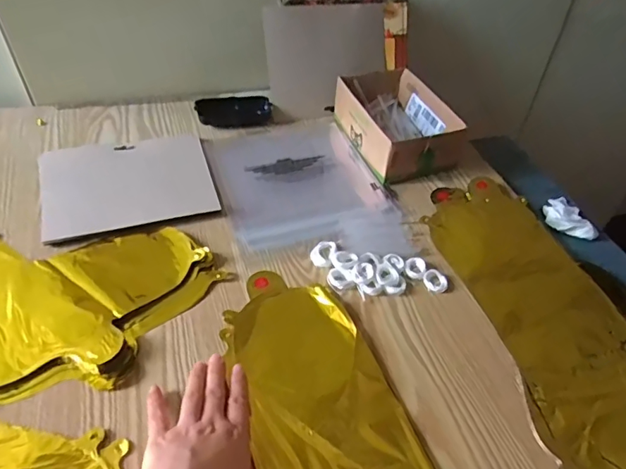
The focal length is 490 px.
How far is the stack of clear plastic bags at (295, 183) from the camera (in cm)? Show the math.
Endpoints: (220, 198), (368, 167)
Actual size ≈ 20.9 cm
Size in the image = √((368 - 220)² + (198 - 167)²) = 151 px
Depth = focal length · actual size / size in the image = 490 · 20.9 / 151 = 67.8 cm
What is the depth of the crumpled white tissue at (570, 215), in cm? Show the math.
Endpoints: (547, 201), (596, 238)
Actual size ≈ 8.4 cm
Size in the image = √((596 - 547)² + (238 - 201)²) = 61 px
Depth = focal length · actual size / size in the image = 490 · 8.4 / 61 = 67.5 cm
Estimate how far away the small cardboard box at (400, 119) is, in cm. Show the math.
Endpoints: (338, 125), (467, 126)
Actual size ≈ 19.5 cm
Size in the image = √((467 - 338)² + (126 - 125)²) = 129 px
Depth = focal length · actual size / size in the image = 490 · 19.5 / 129 = 74.1 cm
